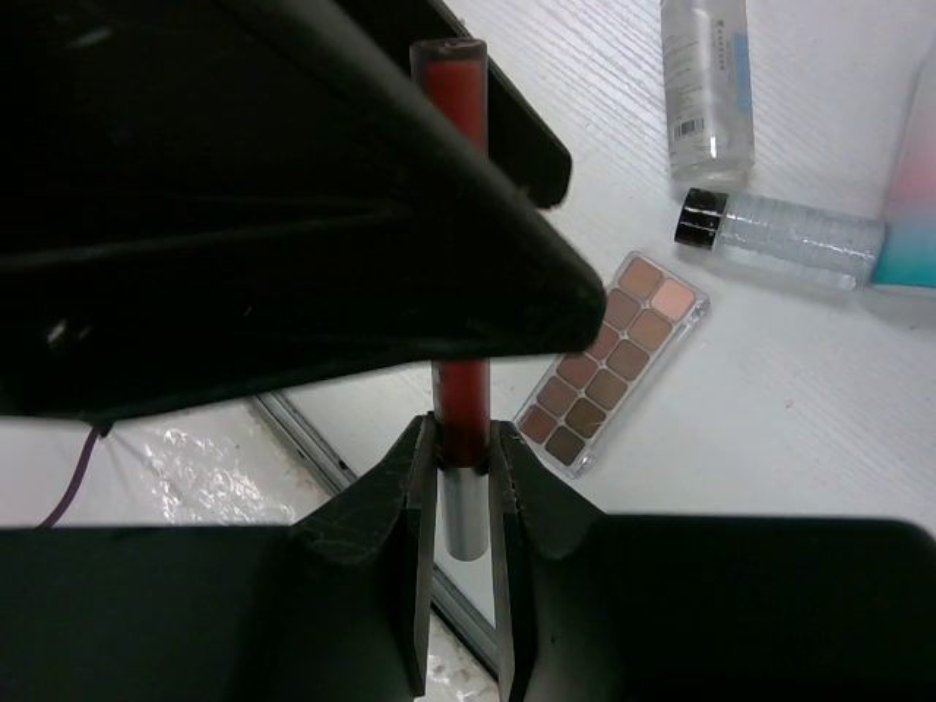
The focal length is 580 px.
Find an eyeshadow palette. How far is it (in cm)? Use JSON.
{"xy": [582, 391], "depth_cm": 33.7}
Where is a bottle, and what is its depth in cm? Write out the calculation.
Pixel: (707, 62)
Edges: (666, 91), (749, 86)
Size in the image = sqrt((749 - 666)^2 + (91 - 86)^2) = 83 px
True size ≈ 3.9 cm
Depth = focal length * true size / size in the image = 580 * 3.9 / 83 = 27.3 cm
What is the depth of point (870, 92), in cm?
28.6
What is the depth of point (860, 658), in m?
0.029
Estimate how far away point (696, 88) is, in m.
0.280
